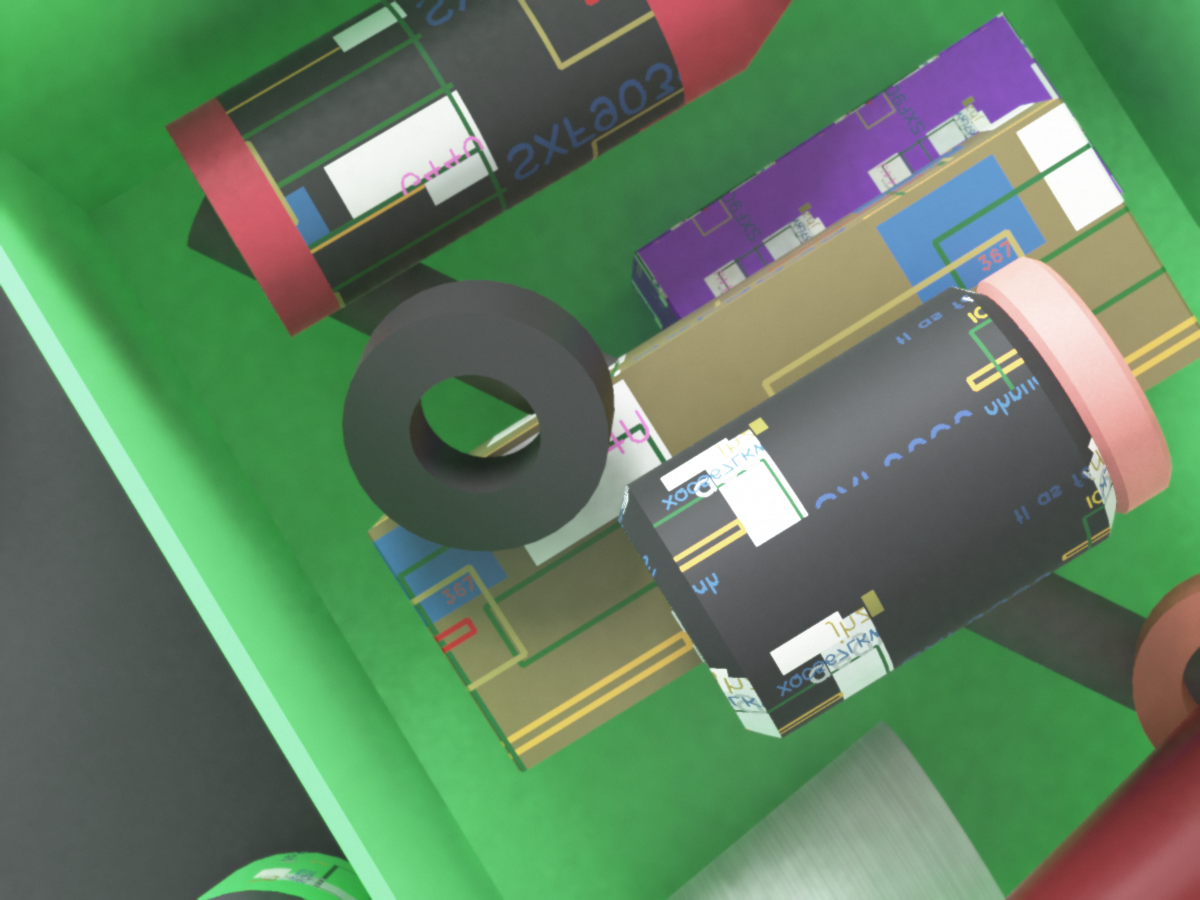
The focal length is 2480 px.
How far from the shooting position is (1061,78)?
30.46 inches

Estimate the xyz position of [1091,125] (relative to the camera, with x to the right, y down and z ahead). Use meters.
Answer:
(0.153, -0.101, 0.773)

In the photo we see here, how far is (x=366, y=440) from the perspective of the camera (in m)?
0.60

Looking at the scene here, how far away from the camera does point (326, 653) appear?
69.0 cm

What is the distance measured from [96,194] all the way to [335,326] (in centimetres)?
8.2

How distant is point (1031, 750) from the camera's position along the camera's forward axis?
760 millimetres

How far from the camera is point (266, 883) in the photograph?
0.67 meters

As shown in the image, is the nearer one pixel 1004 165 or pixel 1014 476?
pixel 1014 476

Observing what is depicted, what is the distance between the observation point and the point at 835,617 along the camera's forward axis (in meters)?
0.56

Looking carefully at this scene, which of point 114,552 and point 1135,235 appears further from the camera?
point 114,552

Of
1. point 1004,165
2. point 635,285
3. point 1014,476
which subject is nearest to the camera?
point 1014,476

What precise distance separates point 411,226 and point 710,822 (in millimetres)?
228

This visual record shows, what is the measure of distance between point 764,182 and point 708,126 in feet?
0.25

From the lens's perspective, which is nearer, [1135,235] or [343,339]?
[1135,235]

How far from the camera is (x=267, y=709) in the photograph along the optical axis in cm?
54.5

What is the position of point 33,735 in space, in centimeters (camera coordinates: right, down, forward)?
(-17.4, 8.8, 76.3)

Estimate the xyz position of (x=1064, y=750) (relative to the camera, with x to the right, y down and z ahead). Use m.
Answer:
(0.142, 0.092, 0.760)

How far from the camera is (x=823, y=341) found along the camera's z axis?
624 mm

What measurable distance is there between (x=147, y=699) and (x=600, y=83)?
257mm

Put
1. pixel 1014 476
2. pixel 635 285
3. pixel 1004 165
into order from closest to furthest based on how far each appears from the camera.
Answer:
1. pixel 1014 476
2. pixel 1004 165
3. pixel 635 285

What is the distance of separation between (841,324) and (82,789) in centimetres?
29.3

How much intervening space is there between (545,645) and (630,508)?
0.07m

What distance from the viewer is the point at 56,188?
2.375 ft
